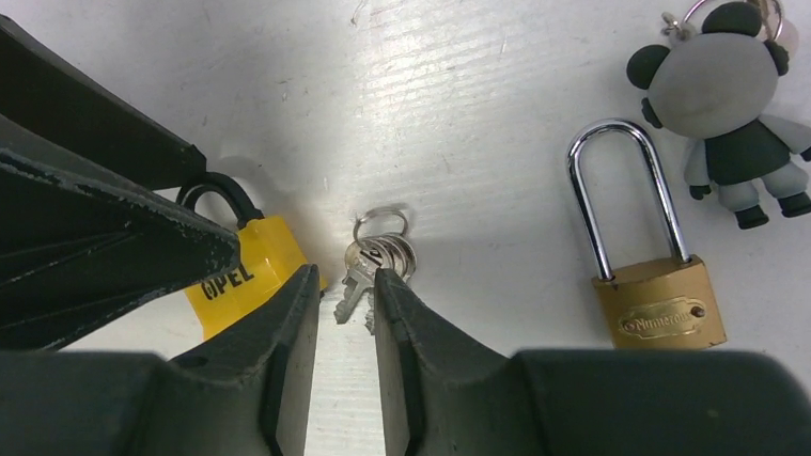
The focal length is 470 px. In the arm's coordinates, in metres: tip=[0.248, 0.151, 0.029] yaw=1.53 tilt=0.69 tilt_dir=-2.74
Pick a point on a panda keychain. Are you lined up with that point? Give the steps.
Panda keychain: at (727, 96)
Spot straight below the gripper: (369, 251)
Gap right in the picture ≈ 0.098 m
Gap up in the picture ≈ 0.057 m
Picture right, in the arm's axes = (cos(yaw), sin(yaw)) = (cos(1.53), sin(1.53)) = (0.041, 0.999)
Picture up, in the arm's axes = (-sin(yaw), cos(yaw)) = (-0.999, 0.041)
Move = gap right × picture right + gap up × picture up = 0.098 × (0.041, 0.999) + 0.057 × (-0.999, 0.041) = (-0.053, 0.100) m
New position = tip + move = (0.248, 0.151) + (-0.053, 0.100) = (0.195, 0.251) m
Length of the move = √((-0.053)² + 0.100²) = 0.113 m
Lined up (within 0.02 m)? 0.113 ≥ 0.02, so no
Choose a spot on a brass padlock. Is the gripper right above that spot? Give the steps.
Brass padlock: at (658, 301)
Spot straight below the gripper: (369, 251)
Gap right in the picture ≈ 0.092 m
Gap up in the picture ≈ -0.002 m
Picture right, in the arm's axes = (cos(yaw), sin(yaw)) = (cos(1.53), sin(1.53)) = (0.041, 0.999)
Picture up, in the arm's axes = (-sin(yaw), cos(yaw)) = (-0.999, 0.041)
Move = gap right × picture right + gap up × picture up = 0.092 × (0.041, 0.999) + (-0.002) × (-0.999, 0.041) = (0.006, 0.092) m
New position = tip + move = (0.248, 0.151) + (0.006, 0.092) = (0.254, 0.243) m
Length of the move = √(0.006² + 0.092²) = 0.092 m
Lined up (within 0.02 m)? 0.092 ≥ 0.02, so no
